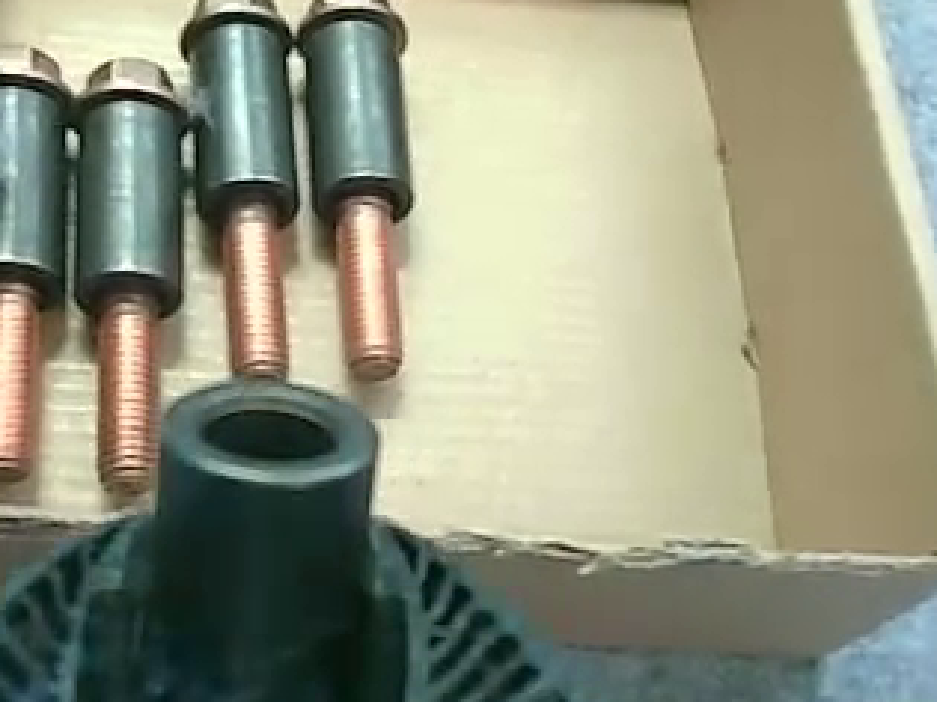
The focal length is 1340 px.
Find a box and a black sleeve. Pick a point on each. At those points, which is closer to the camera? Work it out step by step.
Box: at (828, 93), depth ≈ 21.5 cm
Black sleeve: at (266, 513), depth ≈ 10.3 cm
Depths: 10.3 < 21.5
Answer: black sleeve
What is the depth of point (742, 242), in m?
0.241
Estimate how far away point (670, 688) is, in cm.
20.4
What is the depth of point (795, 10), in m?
0.227
